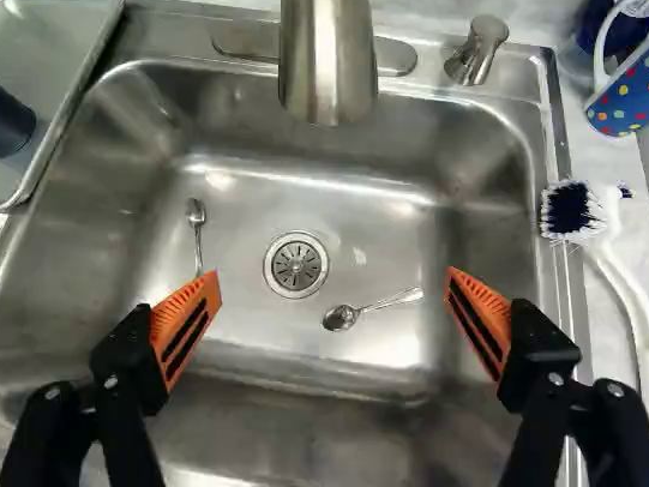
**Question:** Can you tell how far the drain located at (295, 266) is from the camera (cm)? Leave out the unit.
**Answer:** 50.9

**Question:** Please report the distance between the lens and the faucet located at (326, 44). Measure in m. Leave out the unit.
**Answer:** 0.128

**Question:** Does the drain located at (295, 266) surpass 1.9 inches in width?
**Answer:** Yes.

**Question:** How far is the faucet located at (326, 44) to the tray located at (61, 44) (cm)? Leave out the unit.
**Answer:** 44.6

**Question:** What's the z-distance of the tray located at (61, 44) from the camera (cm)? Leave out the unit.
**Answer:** 36.5

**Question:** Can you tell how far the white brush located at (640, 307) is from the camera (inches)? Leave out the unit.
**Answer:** 10.1

